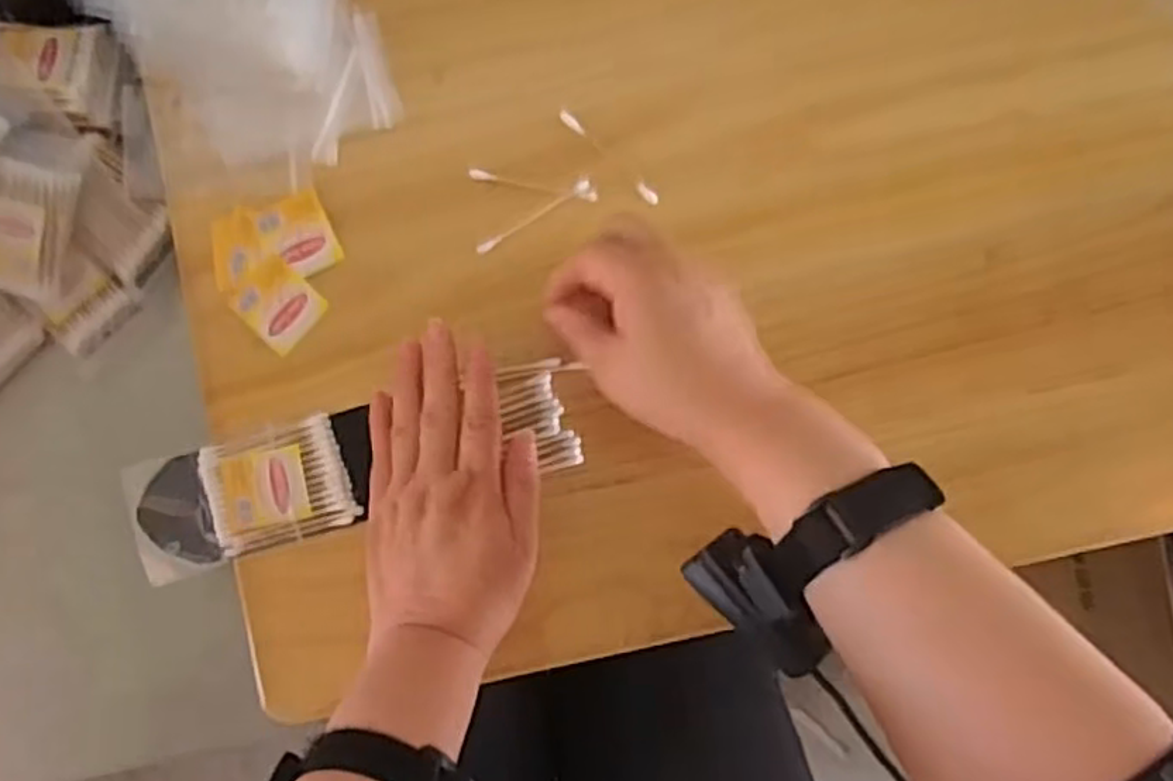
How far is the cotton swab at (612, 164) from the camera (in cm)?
50.8
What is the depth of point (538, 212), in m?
0.504
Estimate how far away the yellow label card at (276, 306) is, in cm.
50.7
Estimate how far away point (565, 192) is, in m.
0.507
